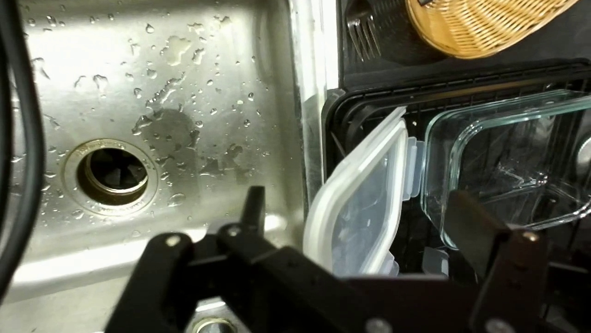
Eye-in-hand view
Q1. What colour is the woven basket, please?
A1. Yellowish tan

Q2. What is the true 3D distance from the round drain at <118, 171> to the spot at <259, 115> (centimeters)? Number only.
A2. 22

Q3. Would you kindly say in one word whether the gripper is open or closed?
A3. Open

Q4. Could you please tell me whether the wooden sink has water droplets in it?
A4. The sink has water droplets in it, but it is metal rather than wooden.

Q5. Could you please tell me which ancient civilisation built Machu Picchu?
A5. Machu Picchu was built by the Inca civilisation.

